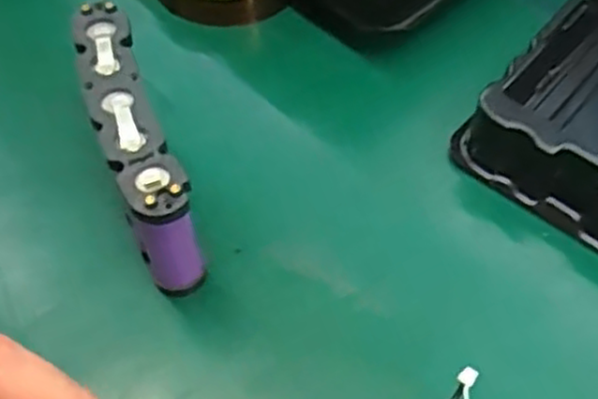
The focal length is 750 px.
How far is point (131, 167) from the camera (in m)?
0.324
